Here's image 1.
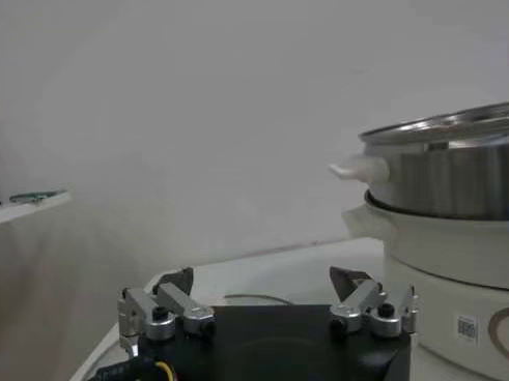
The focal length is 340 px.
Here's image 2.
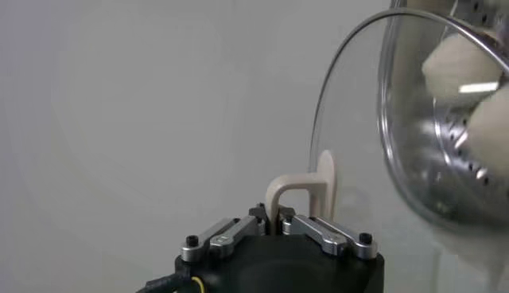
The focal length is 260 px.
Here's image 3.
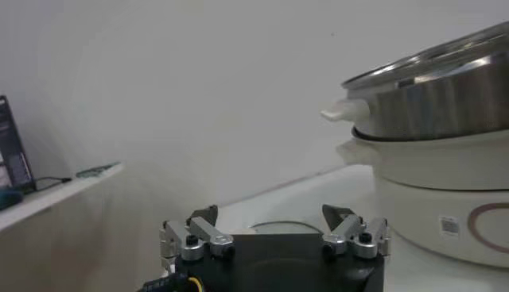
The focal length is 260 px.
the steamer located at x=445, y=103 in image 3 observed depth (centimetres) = 23
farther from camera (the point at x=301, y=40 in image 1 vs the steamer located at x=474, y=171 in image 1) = point at x=301, y=40 in image 1
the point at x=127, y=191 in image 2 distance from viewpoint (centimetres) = 60
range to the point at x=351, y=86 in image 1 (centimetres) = 67
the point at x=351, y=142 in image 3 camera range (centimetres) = 36
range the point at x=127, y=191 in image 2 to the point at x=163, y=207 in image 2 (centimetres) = 9
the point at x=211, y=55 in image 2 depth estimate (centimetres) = 55
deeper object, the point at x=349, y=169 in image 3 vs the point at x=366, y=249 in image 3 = point at x=349, y=169 in image 3
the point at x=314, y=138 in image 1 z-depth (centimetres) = 69
